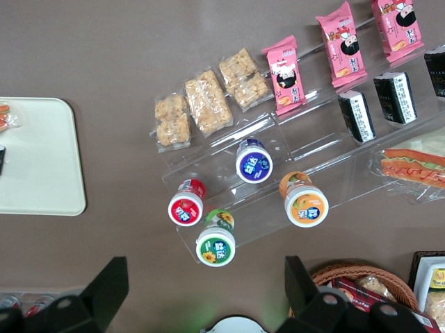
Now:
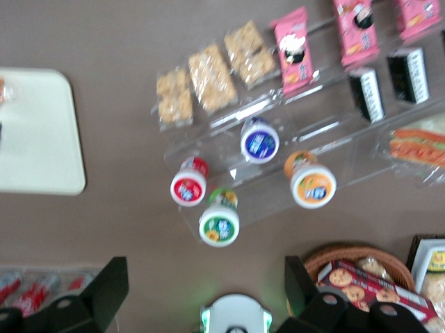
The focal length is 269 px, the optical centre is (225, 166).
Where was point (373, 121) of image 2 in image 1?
[364, 140]
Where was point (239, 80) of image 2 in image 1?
[234, 104]
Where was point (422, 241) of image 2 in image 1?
[422, 258]
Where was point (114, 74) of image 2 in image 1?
[114, 99]
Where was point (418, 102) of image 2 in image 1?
[407, 122]
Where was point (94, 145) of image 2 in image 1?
[94, 167]
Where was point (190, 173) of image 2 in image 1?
[187, 194]
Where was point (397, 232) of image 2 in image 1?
[396, 250]
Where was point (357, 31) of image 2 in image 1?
[345, 56]
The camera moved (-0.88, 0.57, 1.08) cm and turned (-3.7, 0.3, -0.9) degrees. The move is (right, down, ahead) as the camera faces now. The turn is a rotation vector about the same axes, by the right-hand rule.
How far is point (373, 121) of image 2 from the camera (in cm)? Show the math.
In image 1: (364, 140)
Lens distortion: small
Corrected for the turn = (364, 140) rotated by (3.7, -0.3, 0.9) degrees = (364, 125)
Parallax in x = 364 - 373 = -9 px, too small to triangulate
Depth ≈ 40.0 cm
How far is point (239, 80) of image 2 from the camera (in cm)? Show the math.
In image 1: (234, 104)
Lens distortion: small
Corrected for the turn = (234, 104) rotated by (3.7, -0.3, 0.9) degrees = (234, 86)
Parallax in y = 86 - 80 = 6 px, too small to triangulate
Depth ≈ 51.6 cm
